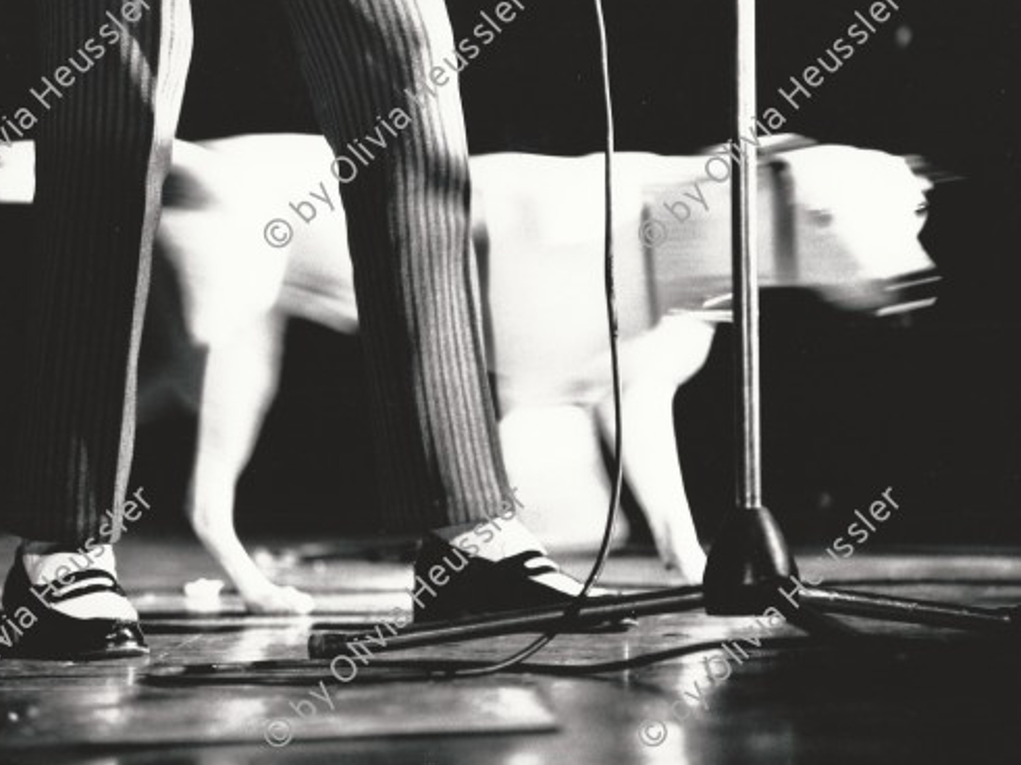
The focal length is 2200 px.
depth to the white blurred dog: 3.1 meters
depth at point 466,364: 2.5 meters
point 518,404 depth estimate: 3.1 meters
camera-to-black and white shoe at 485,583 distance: 2.5 meters
